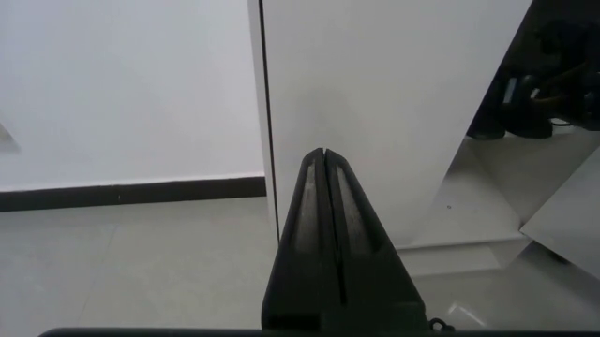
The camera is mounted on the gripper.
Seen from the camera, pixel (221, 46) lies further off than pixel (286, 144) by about 14.2 cm.
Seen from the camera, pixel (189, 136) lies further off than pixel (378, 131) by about 23.5 cm.
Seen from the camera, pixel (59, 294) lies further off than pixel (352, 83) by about 25.0 cm.
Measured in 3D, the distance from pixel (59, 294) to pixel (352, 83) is 57.5 cm.
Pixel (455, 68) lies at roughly 24.5 cm from the camera.
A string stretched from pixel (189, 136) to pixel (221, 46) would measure 16.8 cm.
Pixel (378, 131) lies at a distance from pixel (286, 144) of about 8.6 cm.
